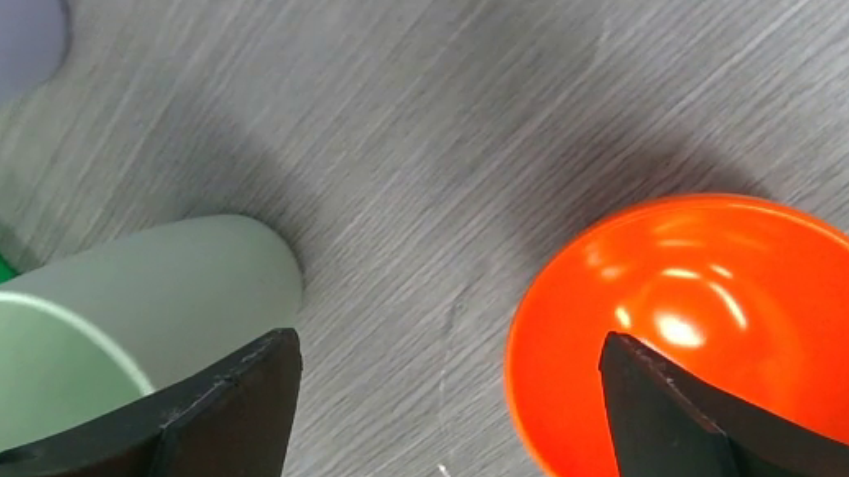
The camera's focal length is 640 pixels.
Which direction in the picture, left or right, would the cup travel if it were pushed directly toward the gripper?
Options: left | right
right
A crop window starts centred on the image; to move it farther from the cup, should it slide left or right?
Options: left | right
right
